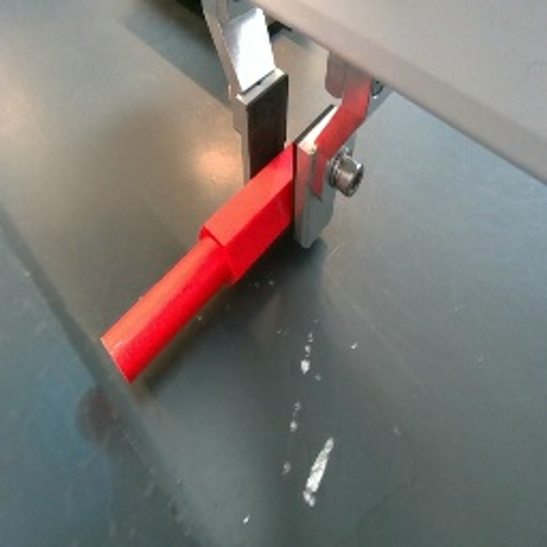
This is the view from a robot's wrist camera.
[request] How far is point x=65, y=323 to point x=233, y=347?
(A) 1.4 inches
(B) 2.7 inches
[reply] B
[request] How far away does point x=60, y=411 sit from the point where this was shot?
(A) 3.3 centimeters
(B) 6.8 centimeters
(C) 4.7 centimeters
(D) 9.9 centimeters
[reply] D
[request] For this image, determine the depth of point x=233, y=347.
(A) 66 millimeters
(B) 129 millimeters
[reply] B
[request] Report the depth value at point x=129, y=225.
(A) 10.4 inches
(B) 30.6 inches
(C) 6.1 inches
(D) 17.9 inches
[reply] C
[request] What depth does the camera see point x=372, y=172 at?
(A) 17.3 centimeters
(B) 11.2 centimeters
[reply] A
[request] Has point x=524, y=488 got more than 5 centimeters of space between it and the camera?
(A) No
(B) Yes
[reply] B
